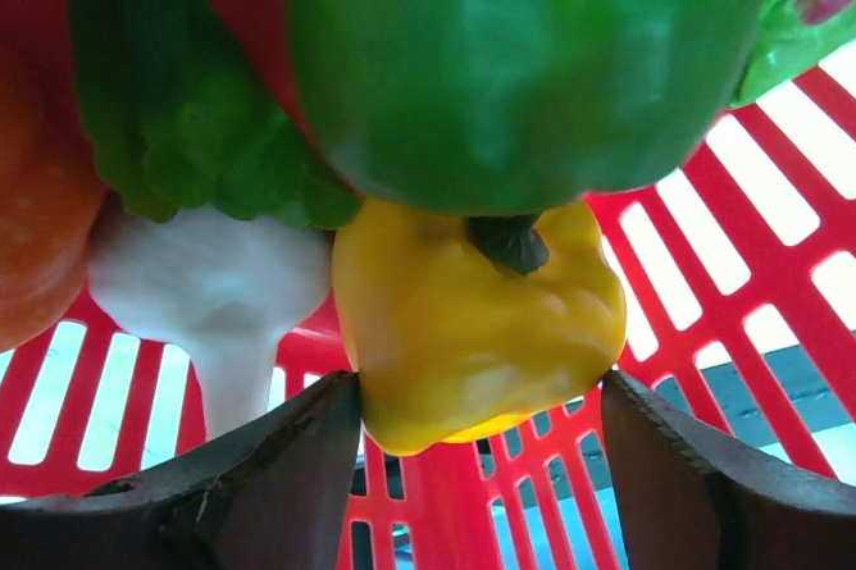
> If a portrait-mode effect kept the foreground crisp and blurred the background, which of the green pepper seen at (x=492, y=108) or the yellow pepper seen at (x=481, y=342) would end up blurrier?
The yellow pepper
> If a scanner read this picture from top to bottom, which of the yellow pepper seen at (x=481, y=342) or the green pepper seen at (x=492, y=108) would get scanned first?
The green pepper
